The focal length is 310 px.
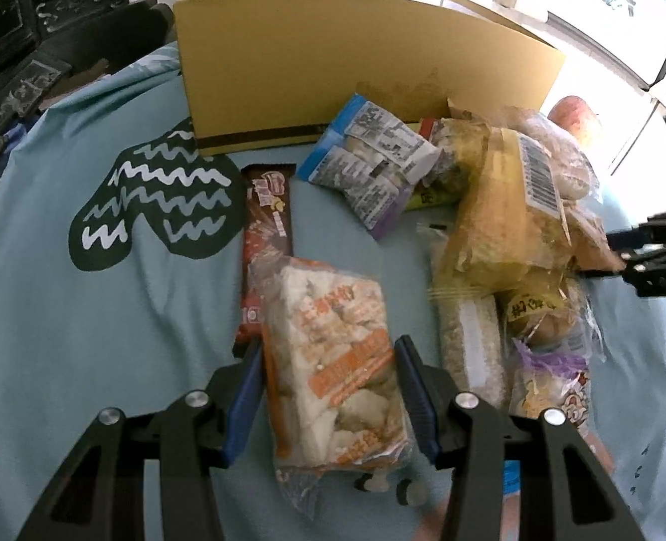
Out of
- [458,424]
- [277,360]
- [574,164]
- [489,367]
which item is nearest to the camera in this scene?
[458,424]

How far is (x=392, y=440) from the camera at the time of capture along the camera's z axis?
0.10m

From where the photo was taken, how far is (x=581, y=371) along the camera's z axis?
0.12 meters

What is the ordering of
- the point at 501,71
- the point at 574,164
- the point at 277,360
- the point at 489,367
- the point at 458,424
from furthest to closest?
the point at 501,71
the point at 574,164
the point at 489,367
the point at 277,360
the point at 458,424

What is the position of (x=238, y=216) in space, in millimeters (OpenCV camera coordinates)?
(-57, -33, 180)

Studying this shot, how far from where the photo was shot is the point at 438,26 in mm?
149

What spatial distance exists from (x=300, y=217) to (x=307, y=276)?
0.08 metres

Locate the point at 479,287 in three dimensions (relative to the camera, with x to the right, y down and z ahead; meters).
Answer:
(0.069, 0.008, 0.134)

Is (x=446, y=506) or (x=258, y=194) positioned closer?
(x=446, y=506)

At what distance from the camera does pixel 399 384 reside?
0.10 meters

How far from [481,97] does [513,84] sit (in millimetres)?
37

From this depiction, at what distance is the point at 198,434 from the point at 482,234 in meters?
0.12

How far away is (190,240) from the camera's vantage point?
16.7cm

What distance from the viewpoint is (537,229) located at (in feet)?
0.38

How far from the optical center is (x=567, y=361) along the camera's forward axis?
0.406ft

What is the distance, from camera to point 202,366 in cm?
13.0

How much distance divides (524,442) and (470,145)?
6.34 inches

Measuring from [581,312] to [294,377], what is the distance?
0.17 m

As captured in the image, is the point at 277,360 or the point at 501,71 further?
the point at 501,71

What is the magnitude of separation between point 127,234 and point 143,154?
2.84 inches

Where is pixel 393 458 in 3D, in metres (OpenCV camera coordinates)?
(0.022, 0.067, 0.094)

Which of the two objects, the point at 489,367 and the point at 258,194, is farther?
the point at 258,194

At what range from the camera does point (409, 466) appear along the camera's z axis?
11.6 cm
